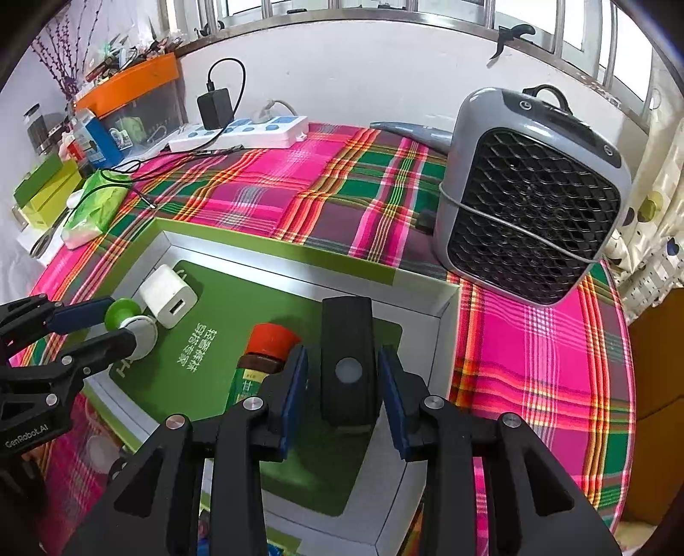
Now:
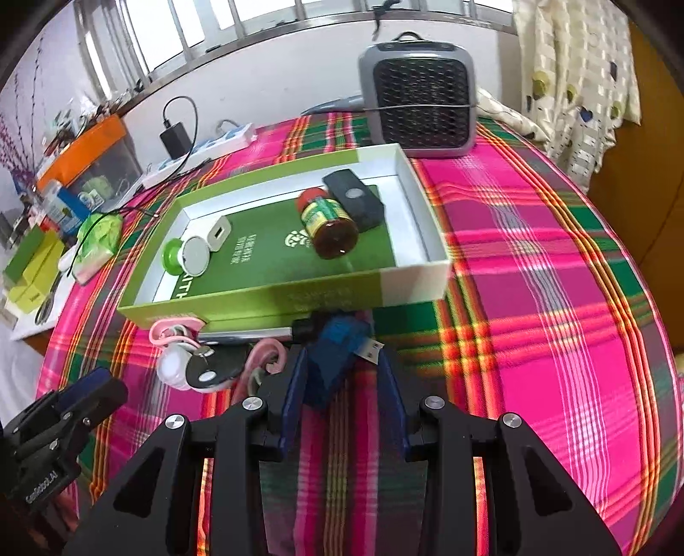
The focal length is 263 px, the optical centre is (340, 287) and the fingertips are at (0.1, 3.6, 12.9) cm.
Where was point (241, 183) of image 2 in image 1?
[228, 239]
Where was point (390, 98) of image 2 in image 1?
[487, 197]
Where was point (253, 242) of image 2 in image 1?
[209, 343]
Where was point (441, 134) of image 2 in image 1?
[531, 282]
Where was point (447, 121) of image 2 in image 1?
[550, 269]
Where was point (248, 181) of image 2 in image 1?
[237, 240]
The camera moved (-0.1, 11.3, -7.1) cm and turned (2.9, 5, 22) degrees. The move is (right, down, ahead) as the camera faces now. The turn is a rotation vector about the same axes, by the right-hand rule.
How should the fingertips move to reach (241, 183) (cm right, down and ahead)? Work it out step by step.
Same point in image 1: (228, 239)
Lens distortion: too large to triangulate
Depth by eye ≈ 23.3 cm
Right of the camera ≈ -9.8 cm
Down from the camera ≈ -10.2 cm
Offset = (right, down, depth) - fingertips = (-9.8, -10.2, 23.3) - (0.1, 3.6, 12.9) = (-9.9, -13.8, 10.4) cm
Between the fingers? no
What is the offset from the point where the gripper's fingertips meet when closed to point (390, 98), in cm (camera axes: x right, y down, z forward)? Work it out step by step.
Same point in image 1: (487, 197)
Lens distortion: too large to triangulate
Depth by eye ≈ 19.9 cm
Right of the camera ≈ 4.7 cm
Down from the camera ≈ -17.9 cm
Offset = (right, down, depth) - fingertips = (4.7, -17.9, 19.9) - (0.1, 3.6, 12.9) = (4.6, -21.5, 7.0) cm
Between the fingers? no
